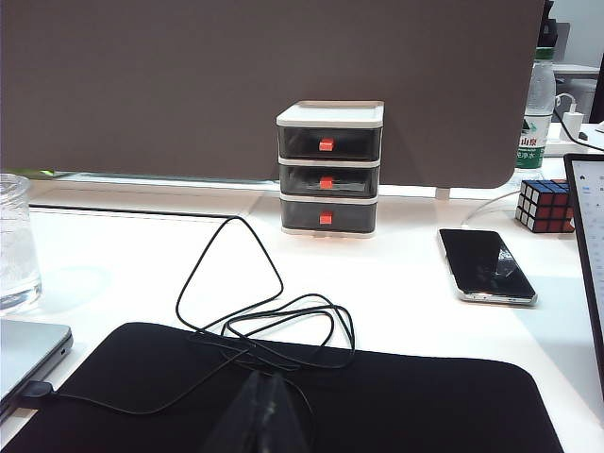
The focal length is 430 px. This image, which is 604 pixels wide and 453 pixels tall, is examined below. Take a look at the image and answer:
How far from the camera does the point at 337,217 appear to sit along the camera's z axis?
580 mm

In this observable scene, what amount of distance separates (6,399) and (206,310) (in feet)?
0.574

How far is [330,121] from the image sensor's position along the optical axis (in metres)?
0.532

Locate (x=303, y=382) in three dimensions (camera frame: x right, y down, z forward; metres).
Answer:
(-0.003, 0.122, 0.333)

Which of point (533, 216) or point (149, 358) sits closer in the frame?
point (149, 358)

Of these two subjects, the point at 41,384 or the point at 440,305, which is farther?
the point at 440,305

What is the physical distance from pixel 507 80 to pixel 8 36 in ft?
2.639

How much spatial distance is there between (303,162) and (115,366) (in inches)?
12.68

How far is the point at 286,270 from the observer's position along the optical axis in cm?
50.6

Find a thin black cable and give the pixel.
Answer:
[256,321]

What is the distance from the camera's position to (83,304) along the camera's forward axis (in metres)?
0.444

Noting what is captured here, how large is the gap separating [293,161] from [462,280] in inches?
9.96

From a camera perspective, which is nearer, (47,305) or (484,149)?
(47,305)

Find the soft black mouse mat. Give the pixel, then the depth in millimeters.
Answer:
(396, 404), 312 millimeters

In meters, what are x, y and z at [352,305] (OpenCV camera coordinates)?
(0.046, 0.082, 0.438)

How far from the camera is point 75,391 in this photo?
1.062 feet

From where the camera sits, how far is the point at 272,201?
717 millimetres

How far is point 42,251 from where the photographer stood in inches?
21.81

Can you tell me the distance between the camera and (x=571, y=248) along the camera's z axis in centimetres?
54.7
